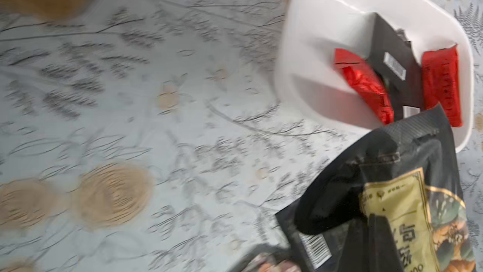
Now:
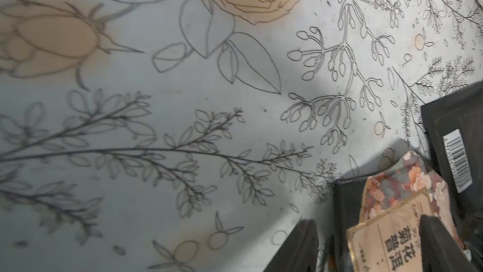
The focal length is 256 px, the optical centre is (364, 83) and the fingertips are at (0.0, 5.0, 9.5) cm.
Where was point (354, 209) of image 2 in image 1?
out of view
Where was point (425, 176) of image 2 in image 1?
[274, 268]
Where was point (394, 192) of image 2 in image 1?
out of view
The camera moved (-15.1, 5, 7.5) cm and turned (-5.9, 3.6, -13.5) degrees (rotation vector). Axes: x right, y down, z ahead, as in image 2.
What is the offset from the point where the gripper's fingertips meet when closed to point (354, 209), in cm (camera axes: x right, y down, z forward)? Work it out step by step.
Same point in image 1: out of view, so can't triangulate
Estimated depth ≈ 11.8 cm
Right of the camera ≈ -0.4 cm
Down from the camera ≈ 5.4 cm
From the fingertips = (right, down, depth) - fingertips = (-0.4, 5.4, 11.8) - (0.0, 5.0, 9.5) = (-0.4, 0.4, 2.3) cm
Between the fingers? no
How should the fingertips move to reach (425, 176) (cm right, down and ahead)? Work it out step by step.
Same point in image 1: (274, 268)
Lens distortion: small
With the camera's turn undone = (274, 268) rotated by (5.9, -3.6, 13.5) degrees = (225, 209)
Parallax in x = 225 - 425 = -200 px
Pixels from centre = 225 - 364 = -139 px
Depth = (focal length * move right - pixels from centre * move ahead) / parallax = (256 * (-15.1) - (-139) * 7.5) / (-200) = (-3865.6 - (-1042.5)) / (-200) = -2823.1 / (-200) = 14.1 cm
Right of the camera ≈ 3.4 cm
Down from the camera ≈ 4.8 cm
From the fingertips = (right, down, depth) - fingertips = (3.4, 4.8, 14.1) - (0.0, 5.0, 9.5) = (3.4, -0.2, 4.6) cm
Between the fingers? no
